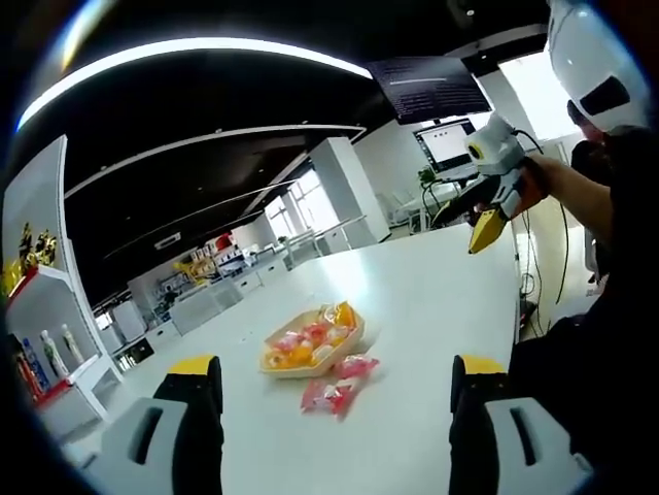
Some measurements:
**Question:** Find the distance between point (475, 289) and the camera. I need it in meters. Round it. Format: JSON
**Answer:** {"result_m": 0.31}

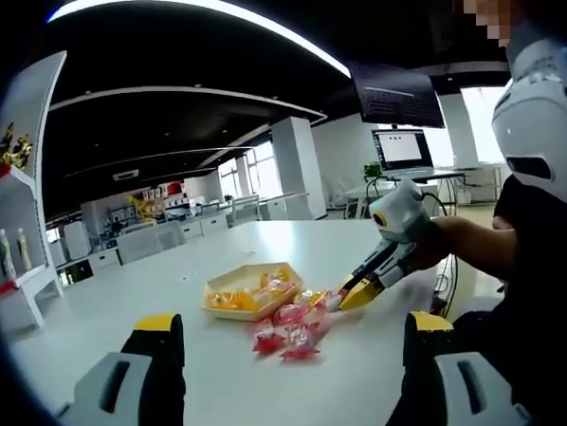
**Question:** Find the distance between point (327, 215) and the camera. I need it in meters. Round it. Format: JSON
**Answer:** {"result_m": 4.40}

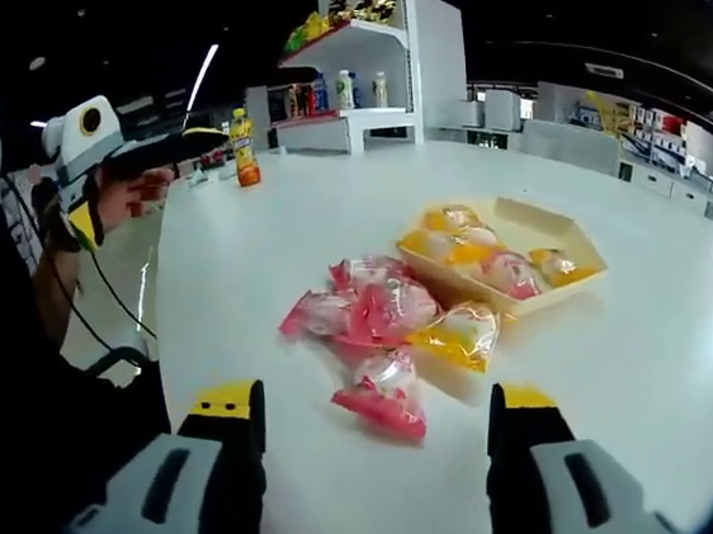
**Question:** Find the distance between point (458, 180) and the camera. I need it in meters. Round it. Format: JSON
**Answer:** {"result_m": 0.50}

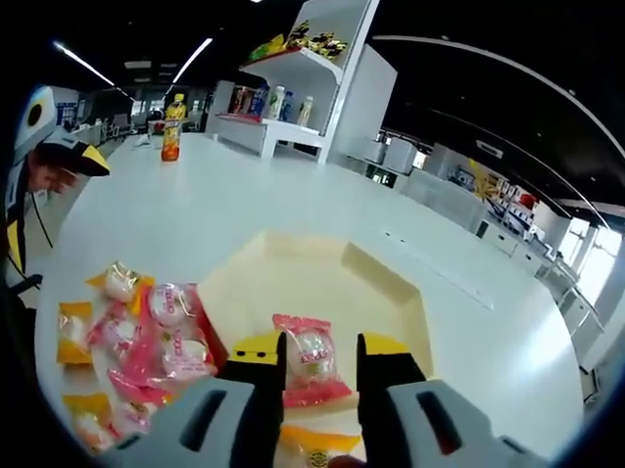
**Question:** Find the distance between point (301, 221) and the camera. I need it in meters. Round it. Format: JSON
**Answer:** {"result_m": 0.36}

